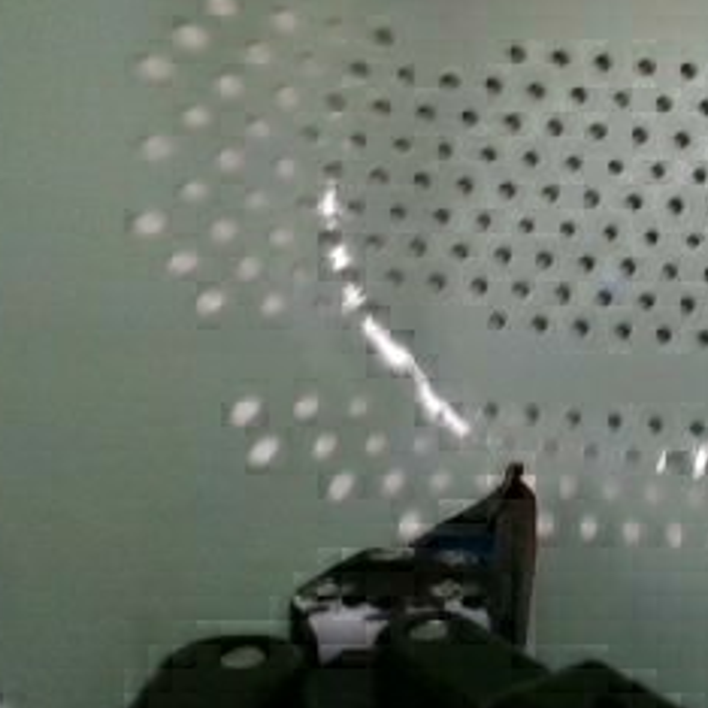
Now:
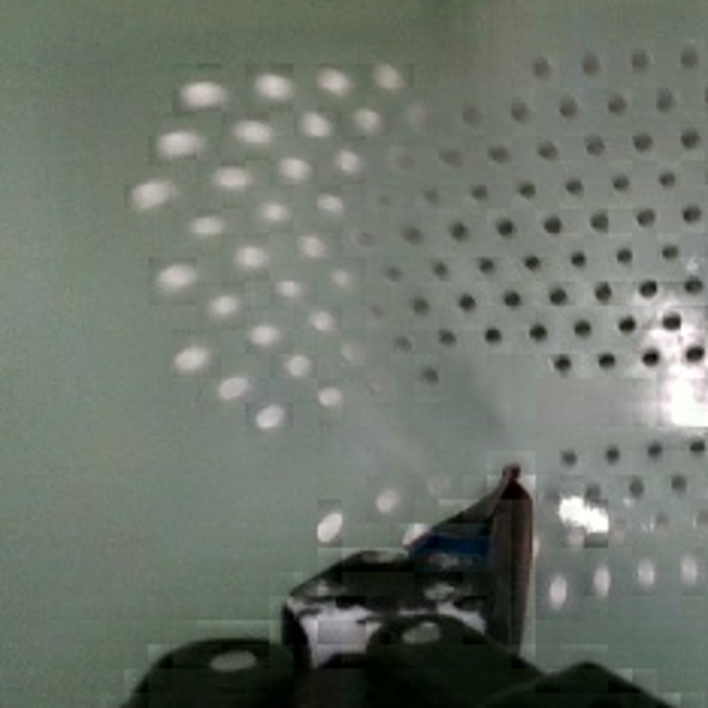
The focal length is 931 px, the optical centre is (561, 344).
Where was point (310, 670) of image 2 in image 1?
on the gripper
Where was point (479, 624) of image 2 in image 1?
on the gripper
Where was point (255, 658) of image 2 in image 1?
on the gripper
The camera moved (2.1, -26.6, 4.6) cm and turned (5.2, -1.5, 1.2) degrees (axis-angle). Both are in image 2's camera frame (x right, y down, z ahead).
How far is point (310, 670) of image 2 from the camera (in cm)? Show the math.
Match in image 1: it moves with the camera, so can't triangulate
Depth ≈ 10.2 cm
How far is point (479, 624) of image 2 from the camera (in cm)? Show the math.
Match in image 1: it moves with the camera, so can't triangulate
Depth ≈ 10.9 cm
